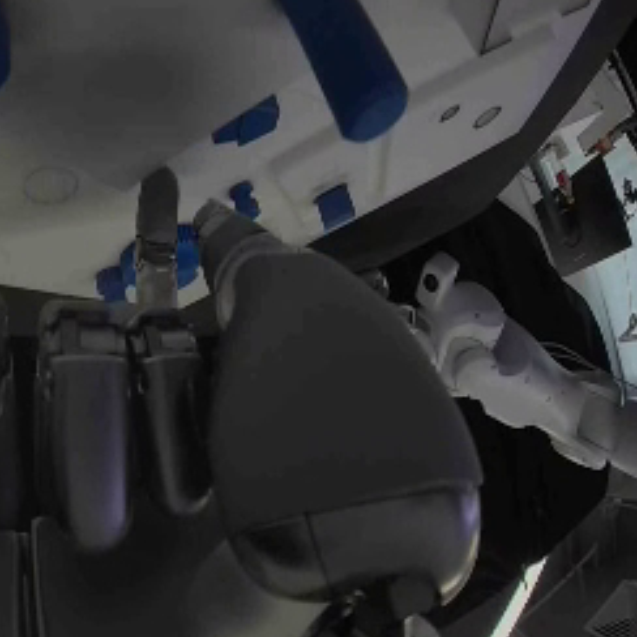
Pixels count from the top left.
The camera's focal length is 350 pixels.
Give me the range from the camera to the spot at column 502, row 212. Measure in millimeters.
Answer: 1727 millimeters from the camera.
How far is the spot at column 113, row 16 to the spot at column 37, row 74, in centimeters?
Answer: Approximately 2.2 centimeters.
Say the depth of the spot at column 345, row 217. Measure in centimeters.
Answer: Looks like 22.9 centimeters.
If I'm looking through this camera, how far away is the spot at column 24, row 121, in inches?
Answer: It's about 2.4 inches away.
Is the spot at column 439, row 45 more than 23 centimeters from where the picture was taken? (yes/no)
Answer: No
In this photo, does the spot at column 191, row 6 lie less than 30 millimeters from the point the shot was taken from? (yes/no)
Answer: No
